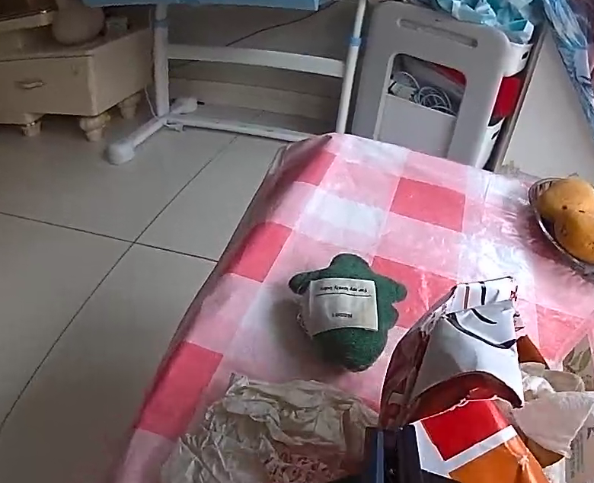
- Roughly how much farther back than point x=477, y=223 is point x=86, y=330?
- 0.44 m.
- From the camera, how far is point x=350, y=199?
- 0.35 m.
- distance point x=391, y=68 and point x=350, y=199
- 0.89 m.
- Does the camera see point x=315, y=43 from a shorter distance than point x=530, y=11? Reply YES or NO.
- NO.
- which one closer to camera, point x=199, y=113 or point x=391, y=68?
- Point x=391, y=68.
- In three-dimensional space, how far apart are point x=315, y=43 and point x=530, y=11?
- 0.62 m.
